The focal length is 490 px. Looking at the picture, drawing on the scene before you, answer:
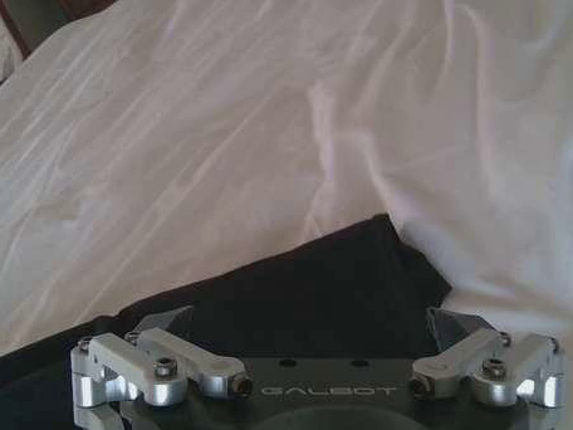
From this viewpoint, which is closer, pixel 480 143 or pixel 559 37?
pixel 480 143

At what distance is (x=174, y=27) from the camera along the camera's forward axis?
3.257 ft

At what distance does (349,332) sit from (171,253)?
0.211 meters

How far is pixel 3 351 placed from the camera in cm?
44.9

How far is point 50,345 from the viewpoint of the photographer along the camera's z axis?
37.5 centimetres

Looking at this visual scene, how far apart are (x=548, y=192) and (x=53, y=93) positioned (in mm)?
1004

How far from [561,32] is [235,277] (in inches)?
13.24

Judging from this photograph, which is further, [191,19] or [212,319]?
[191,19]

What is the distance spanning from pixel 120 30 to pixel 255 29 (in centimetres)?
56.6

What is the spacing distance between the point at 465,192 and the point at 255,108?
0.994ft

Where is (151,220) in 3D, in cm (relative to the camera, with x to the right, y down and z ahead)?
(-13.6, 0.6, 49.5)

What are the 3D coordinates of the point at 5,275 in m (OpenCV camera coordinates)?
(-0.304, 0.066, 0.532)

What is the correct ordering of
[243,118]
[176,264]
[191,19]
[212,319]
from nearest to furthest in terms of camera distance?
[212,319] < [176,264] < [243,118] < [191,19]

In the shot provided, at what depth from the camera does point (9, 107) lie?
1.119 meters

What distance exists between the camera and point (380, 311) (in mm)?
288

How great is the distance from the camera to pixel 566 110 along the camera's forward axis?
341 millimetres

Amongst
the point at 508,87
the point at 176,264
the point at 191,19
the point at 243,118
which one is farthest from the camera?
the point at 191,19

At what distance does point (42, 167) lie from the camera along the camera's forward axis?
2.334 feet

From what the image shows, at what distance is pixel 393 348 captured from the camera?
0.269m

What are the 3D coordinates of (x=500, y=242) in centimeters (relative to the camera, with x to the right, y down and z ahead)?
(13.1, 1.7, 29.9)

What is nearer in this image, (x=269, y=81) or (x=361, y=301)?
(x=361, y=301)

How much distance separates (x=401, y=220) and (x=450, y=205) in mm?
35

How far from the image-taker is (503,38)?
1.407 feet
